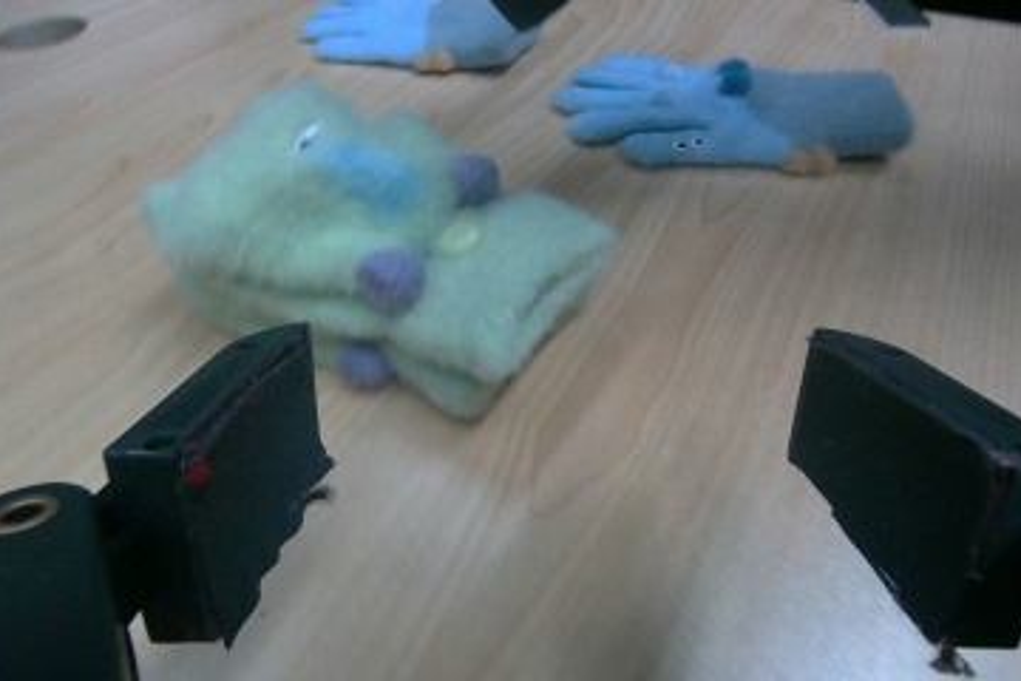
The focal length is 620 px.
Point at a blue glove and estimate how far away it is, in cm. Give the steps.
Position in the image: (435, 35)
Endpoints: (302, 36), (537, 36)
Apparent size = 537 - 302 = 235 px
True size ≈ 12.7 cm
Depth = focal length × true size / apparent size = 620 × 12.7 / 235 = 33.5 cm
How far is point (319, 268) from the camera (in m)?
0.15
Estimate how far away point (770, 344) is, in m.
0.18
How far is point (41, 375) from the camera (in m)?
0.18
